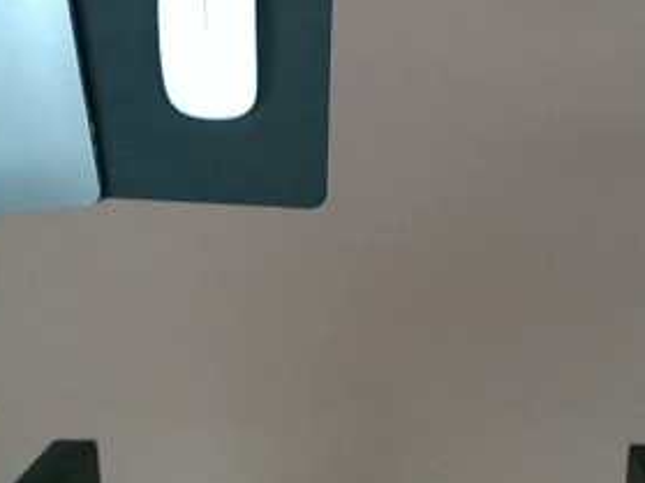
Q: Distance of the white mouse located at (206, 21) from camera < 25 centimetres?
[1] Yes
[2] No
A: 2
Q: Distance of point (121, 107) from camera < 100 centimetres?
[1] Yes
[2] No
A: 1
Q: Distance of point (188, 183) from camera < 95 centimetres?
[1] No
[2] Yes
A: 2
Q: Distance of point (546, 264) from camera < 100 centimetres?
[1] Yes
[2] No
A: 1
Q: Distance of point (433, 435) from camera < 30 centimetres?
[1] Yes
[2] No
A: 2
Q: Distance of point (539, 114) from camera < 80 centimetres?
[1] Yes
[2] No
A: 1
